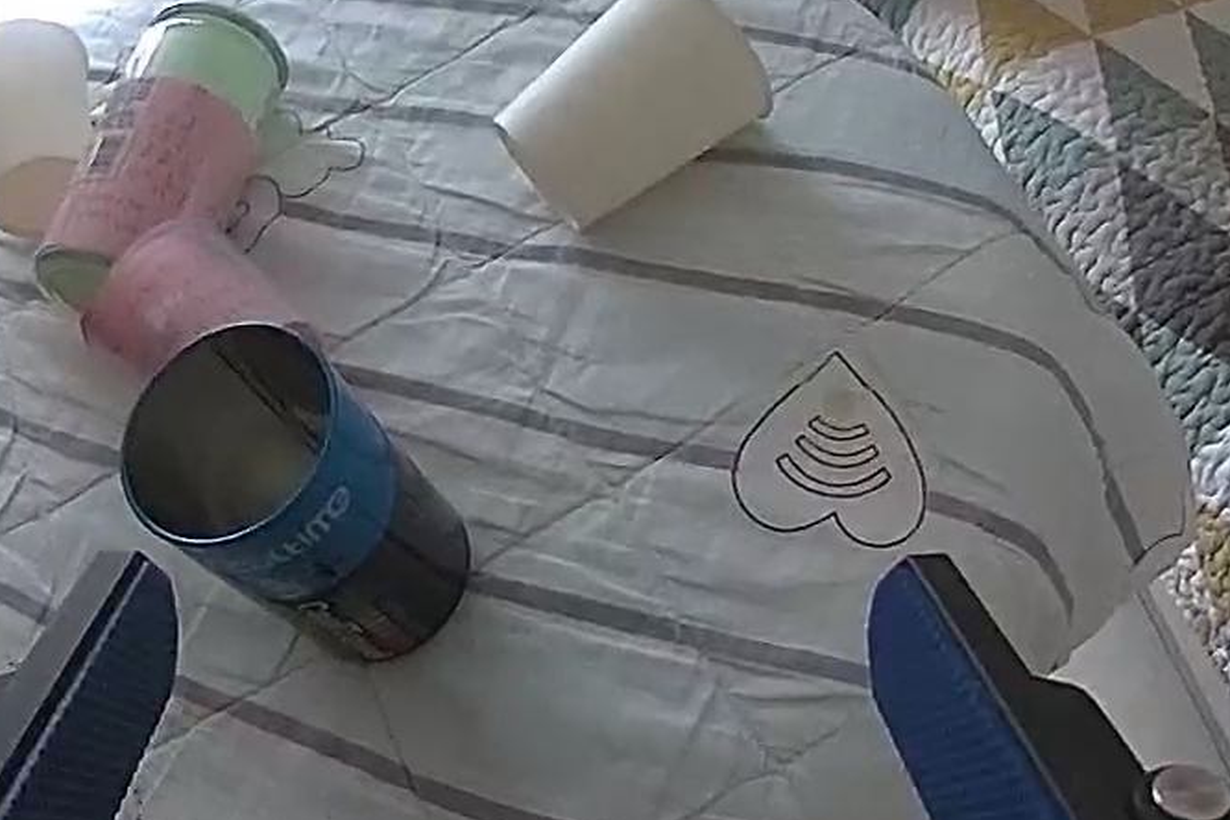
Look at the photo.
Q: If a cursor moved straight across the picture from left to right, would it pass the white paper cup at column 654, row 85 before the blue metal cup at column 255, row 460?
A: no
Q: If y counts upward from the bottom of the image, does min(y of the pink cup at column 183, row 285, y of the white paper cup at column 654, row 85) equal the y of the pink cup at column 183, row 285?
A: yes
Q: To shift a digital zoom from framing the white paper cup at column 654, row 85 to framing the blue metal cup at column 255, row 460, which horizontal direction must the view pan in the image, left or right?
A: left
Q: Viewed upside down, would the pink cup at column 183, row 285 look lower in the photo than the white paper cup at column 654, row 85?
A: no
